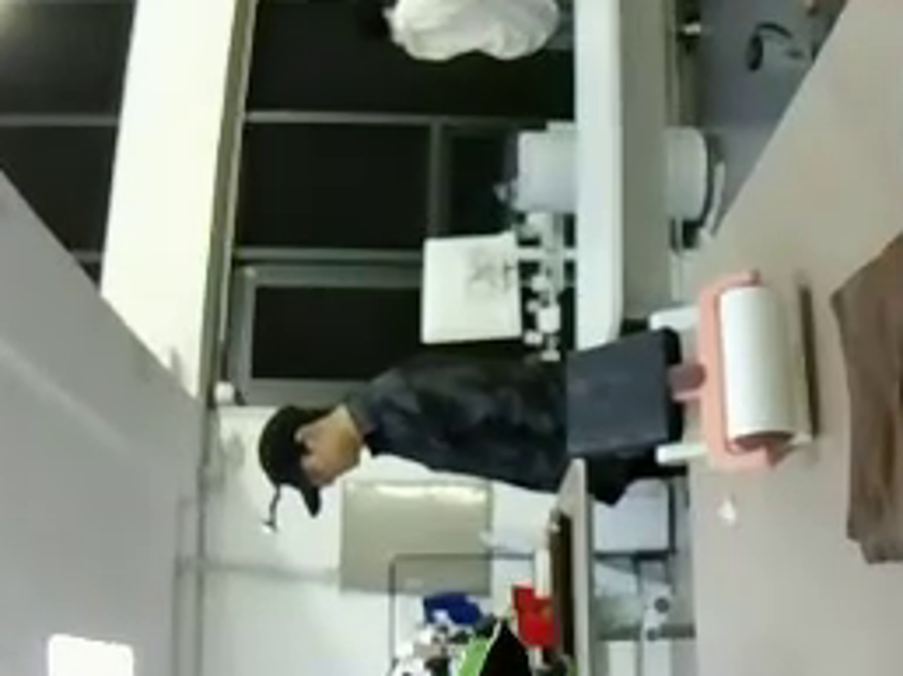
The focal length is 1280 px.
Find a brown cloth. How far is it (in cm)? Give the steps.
Pixel: (880, 306)
Edges: (875, 259), (895, 560)
Apparent size = √((895 − 875)² + (560 − 259)²) = 302 px
Physical size ≈ 16.2 cm
Depth = focal length × physical size / apparent size = 1280 × 16.2 / 302 = 68.7 cm
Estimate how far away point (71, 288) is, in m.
4.131
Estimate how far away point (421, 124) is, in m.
5.869
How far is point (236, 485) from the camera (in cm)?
519.1
